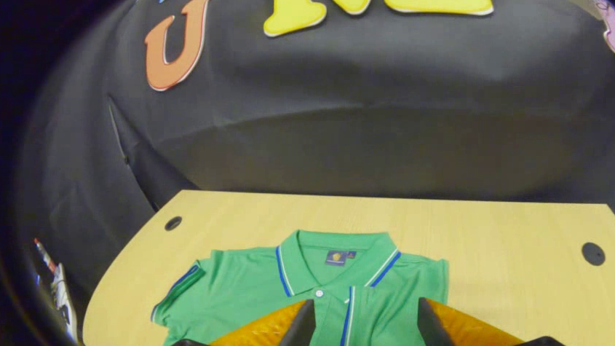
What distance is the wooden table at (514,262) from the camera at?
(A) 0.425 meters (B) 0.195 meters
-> B
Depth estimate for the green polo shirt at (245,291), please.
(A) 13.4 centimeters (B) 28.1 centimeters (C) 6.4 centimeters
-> B
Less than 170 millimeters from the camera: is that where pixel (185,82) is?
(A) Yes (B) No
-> B
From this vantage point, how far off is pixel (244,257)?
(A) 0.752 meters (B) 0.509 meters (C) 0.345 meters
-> C
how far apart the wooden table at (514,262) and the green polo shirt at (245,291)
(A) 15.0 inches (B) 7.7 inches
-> A
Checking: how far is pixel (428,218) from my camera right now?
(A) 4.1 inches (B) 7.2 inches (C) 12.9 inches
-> C
